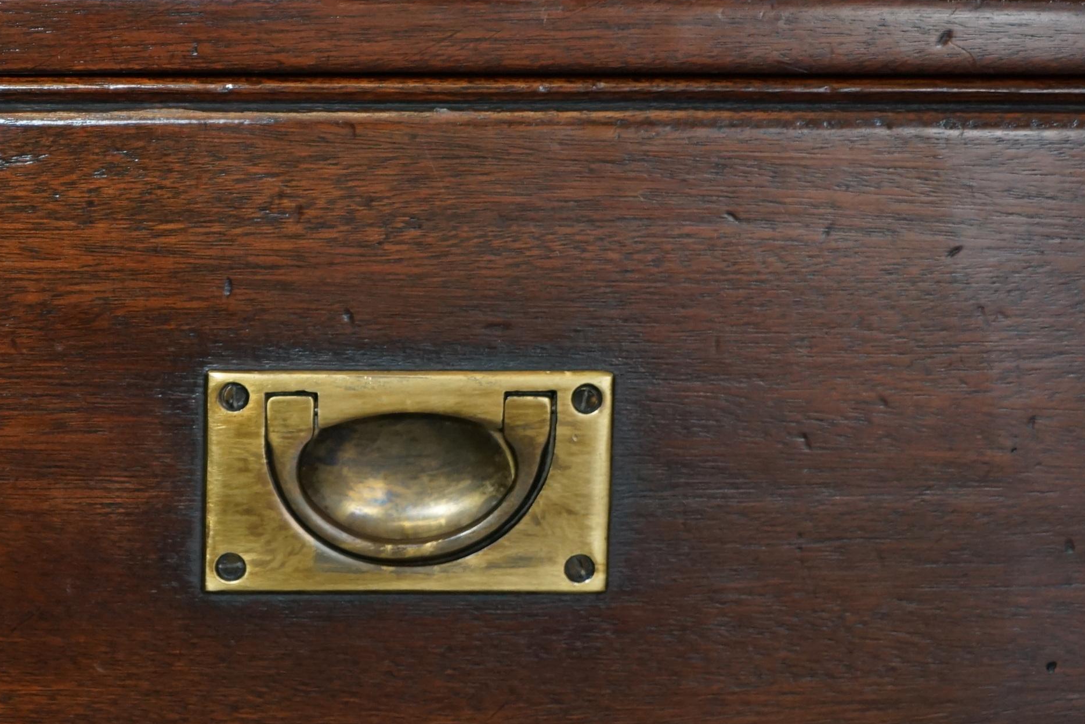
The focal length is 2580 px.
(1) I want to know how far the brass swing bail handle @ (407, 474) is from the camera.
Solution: 57.2 centimetres.
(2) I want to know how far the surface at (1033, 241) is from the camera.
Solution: 56.6 centimetres.
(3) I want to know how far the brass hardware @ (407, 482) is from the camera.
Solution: 57.2 centimetres.
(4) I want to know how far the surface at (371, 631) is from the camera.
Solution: 58.0 centimetres.
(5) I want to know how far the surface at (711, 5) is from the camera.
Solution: 55.7 centimetres.
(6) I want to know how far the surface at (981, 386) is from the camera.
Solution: 57.2 centimetres.
